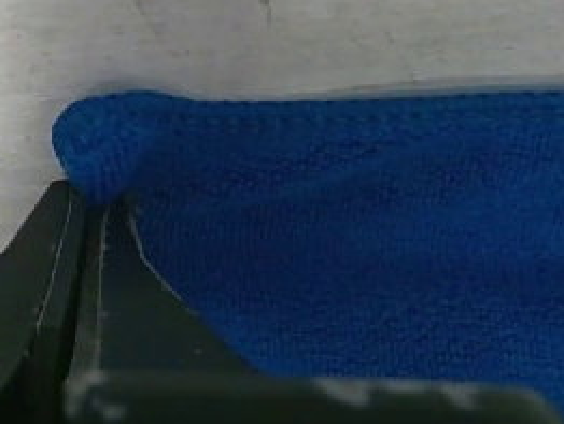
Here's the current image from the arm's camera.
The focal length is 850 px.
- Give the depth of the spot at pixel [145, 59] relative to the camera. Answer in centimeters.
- about 13.7 cm
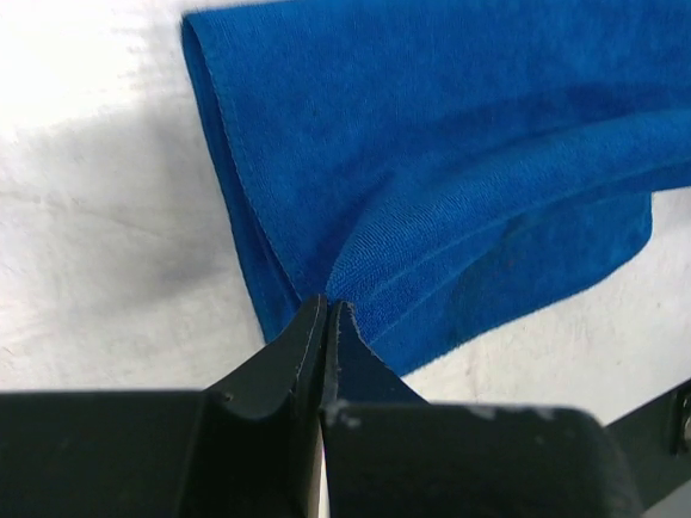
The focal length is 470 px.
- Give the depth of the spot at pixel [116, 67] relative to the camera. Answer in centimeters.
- about 17.1 cm
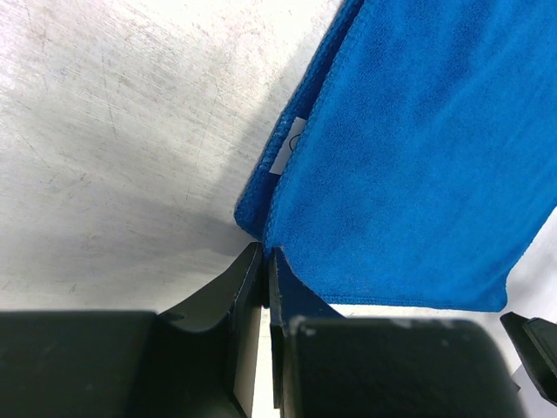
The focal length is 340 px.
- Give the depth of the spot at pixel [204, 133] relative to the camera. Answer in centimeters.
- about 12.4 cm
